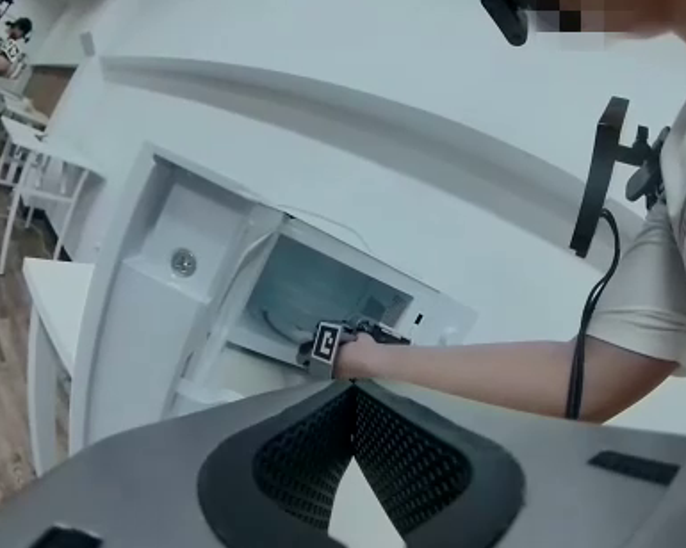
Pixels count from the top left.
**Question:** how far away is the point at (278,219) from the camera in this shot
Answer in cm.
**Answer:** 40.4

**Question:** Estimate the camera's range to the point at (282,159). Answer in cm.
**Answer:** 98.9

**Question:** Which of the two, the point at (216,141) or the point at (424,255), is further from the camera?
**Answer:** point at (216,141)

**Question:** If I'm looking through this camera, how far away is the point at (376,57)? Answer in cm.
**Answer:** 72.8

**Question:** Is the point at (426,168) nearer to the camera than the point at (204,109), or the other way round?
**Answer:** point at (426,168)

**Question:** How far is the point at (204,109) to the point at (424,255)? Answer in cm.
**Answer:** 128.0

